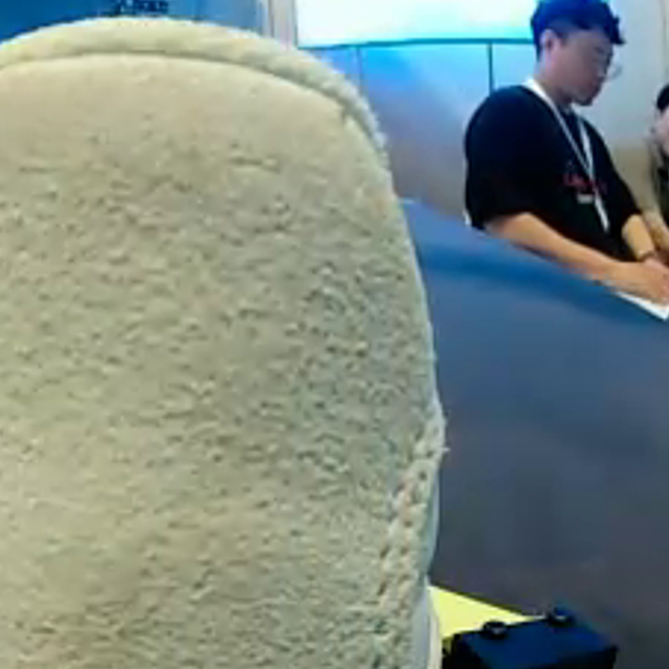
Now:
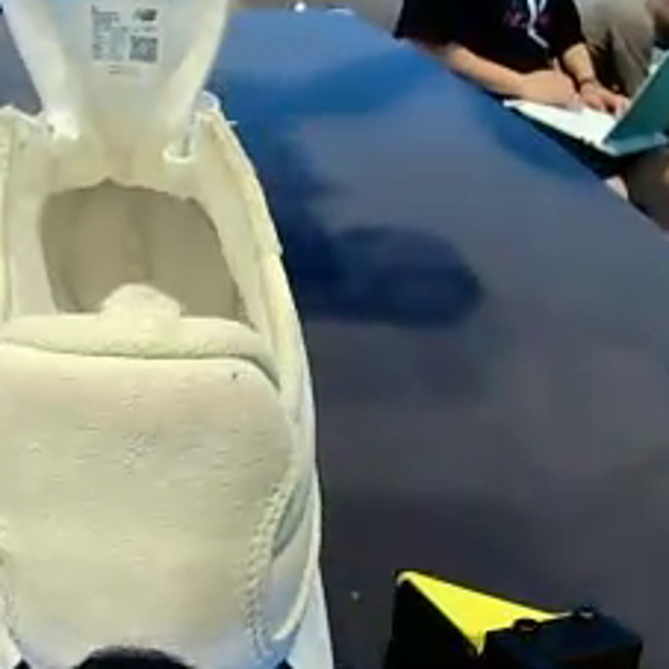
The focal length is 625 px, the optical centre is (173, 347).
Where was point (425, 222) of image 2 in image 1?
[499, 371]
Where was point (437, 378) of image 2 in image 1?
[524, 523]
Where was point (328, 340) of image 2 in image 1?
hidden
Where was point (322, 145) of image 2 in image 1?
hidden
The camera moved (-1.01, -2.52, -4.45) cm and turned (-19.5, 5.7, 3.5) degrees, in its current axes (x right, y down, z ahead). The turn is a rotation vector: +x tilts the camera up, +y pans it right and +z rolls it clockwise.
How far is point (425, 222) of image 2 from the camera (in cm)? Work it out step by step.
Match in image 1: (499, 371)
Lens distortion: too large to triangulate
Depth by eye ≈ 34.1 cm
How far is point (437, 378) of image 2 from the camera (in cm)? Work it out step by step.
Match in image 1: (524, 523)
Lens distortion: too large to triangulate
Depth by eye ≈ 24.0 cm
